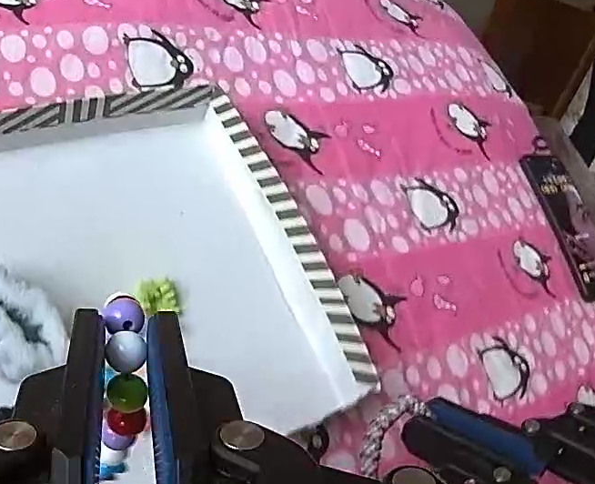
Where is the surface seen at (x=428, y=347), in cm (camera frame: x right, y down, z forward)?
(9.4, 7.2, 37.9)

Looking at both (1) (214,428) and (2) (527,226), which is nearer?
(1) (214,428)

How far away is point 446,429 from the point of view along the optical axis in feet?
0.689

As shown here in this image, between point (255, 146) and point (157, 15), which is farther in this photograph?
point (157, 15)

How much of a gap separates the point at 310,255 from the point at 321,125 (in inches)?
5.93

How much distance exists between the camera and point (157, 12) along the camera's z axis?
409 mm

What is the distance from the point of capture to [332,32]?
1.617 ft

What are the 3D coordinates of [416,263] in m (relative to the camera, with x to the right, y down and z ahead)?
(0.089, 0.016, 0.413)

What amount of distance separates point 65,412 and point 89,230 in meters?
0.252

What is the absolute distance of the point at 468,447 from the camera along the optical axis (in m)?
0.201

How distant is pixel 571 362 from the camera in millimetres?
437

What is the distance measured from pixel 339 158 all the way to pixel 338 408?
212mm

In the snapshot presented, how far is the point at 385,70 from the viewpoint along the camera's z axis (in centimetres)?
50.1

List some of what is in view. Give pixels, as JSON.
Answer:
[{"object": "multicolour bead bracelet", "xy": [125, 371]}]

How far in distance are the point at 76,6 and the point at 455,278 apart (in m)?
0.360

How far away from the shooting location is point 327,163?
0.428 metres

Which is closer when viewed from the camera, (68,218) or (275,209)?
(68,218)

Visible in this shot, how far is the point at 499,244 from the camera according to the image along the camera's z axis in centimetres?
46.6
